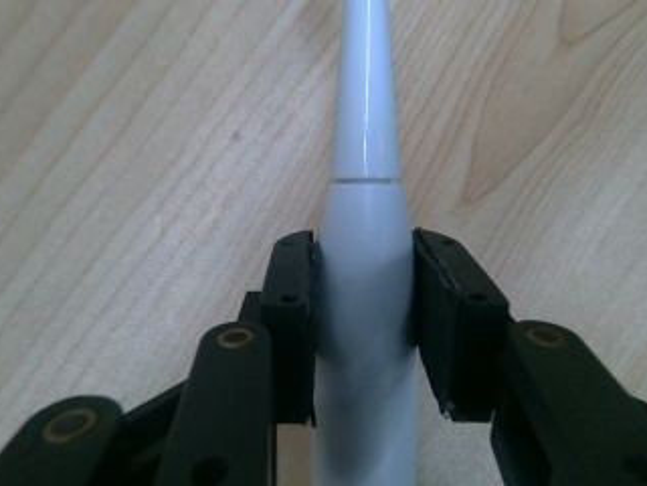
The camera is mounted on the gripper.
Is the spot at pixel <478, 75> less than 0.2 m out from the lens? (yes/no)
Yes
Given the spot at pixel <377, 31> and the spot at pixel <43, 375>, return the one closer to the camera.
The spot at pixel <377, 31>, I think.
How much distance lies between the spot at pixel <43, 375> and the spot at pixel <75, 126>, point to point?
It comes to 0.070 m.
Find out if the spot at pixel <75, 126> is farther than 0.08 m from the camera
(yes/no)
Yes
